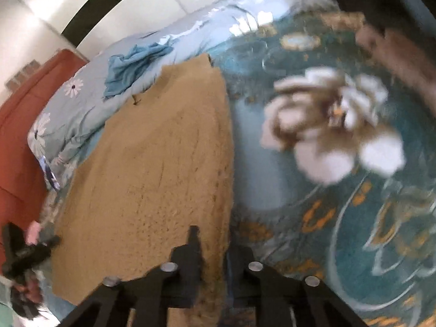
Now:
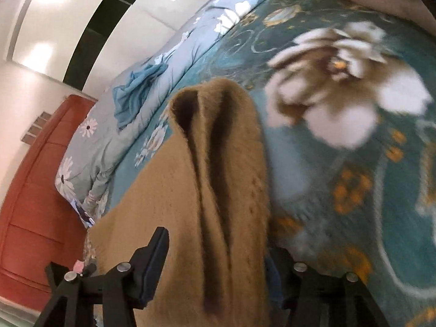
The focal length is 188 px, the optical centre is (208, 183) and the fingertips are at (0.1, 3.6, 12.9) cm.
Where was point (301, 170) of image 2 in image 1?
[281, 190]
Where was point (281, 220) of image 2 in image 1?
[254, 225]
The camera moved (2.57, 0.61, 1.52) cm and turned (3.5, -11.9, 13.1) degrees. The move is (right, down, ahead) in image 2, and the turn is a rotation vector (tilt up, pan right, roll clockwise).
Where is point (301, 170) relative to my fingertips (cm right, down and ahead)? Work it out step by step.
Match in image 1: (281, 190)
Lens distortion: too large to triangulate
Depth ~ 11.1 cm
Right of the camera ~ 6.0 cm
Down from the camera ~ -0.8 cm
From the fingertips = (right, down, depth) - fingertips = (6.0, -0.8, 11.1) - (0.1, 3.6, 12.9) = (5.9, -4.4, -1.8) cm
Between the fingers? no
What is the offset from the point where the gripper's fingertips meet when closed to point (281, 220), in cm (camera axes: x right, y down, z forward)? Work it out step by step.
Match in image 1: (254, 225)
Lens distortion: too large to triangulate
Depth ~ 11.1 cm
Right of the camera ~ 4.6 cm
Down from the camera ~ 2.4 cm
From the fingertips = (right, down, depth) - fingertips = (4.6, 2.4, 11.1) - (0.1, 3.6, 12.9) = (4.5, -1.2, -1.8) cm
Between the fingers? maybe
